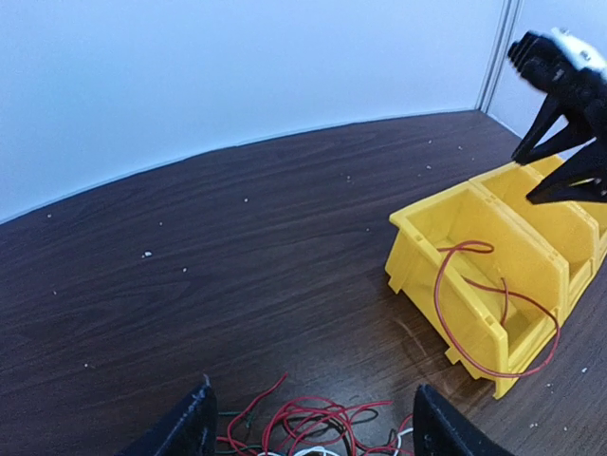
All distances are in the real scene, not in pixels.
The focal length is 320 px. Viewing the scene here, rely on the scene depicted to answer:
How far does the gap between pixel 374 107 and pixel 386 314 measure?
43.5 centimetres

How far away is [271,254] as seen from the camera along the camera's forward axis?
0.337 meters

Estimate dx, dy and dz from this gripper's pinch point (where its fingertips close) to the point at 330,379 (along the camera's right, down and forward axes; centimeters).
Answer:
(1.5, 6.5, 15.5)

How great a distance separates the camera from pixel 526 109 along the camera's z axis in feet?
1.945

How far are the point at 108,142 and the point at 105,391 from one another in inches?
14.17

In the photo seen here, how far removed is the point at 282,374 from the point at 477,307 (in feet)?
0.539

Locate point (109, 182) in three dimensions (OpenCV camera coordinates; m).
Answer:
(-0.307, -0.083, 0.415)

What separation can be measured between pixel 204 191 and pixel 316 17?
1.033 ft

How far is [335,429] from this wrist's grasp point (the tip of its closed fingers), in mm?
159

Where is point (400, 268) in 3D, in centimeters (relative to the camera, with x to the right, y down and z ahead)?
(8.4, 2.9, 29.2)

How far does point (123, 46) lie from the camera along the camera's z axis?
324 millimetres

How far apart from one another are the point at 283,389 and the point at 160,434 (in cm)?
19.5

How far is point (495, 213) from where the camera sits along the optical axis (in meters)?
0.285

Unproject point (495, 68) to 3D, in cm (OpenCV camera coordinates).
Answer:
(44.3, -40.5, 60.8)

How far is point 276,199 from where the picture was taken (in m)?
0.396

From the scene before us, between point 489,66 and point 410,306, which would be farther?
point 489,66

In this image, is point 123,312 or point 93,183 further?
point 93,183

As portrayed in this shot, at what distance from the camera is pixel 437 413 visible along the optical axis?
0.237 feet

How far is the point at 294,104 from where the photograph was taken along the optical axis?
505mm

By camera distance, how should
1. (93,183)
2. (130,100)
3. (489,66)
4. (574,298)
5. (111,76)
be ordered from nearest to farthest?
(574,298), (111,76), (130,100), (93,183), (489,66)

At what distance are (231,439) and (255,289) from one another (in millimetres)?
144

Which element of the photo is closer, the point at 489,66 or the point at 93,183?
the point at 93,183

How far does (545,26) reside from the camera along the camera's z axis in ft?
1.499

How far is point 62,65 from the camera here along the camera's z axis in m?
0.294

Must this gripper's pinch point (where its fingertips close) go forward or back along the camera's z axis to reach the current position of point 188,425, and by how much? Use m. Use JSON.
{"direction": "back", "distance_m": 0.023}

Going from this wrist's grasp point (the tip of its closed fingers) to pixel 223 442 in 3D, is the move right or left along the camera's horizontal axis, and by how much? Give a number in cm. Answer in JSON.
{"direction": "left", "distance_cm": 6.9}

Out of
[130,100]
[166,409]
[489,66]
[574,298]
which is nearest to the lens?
[166,409]
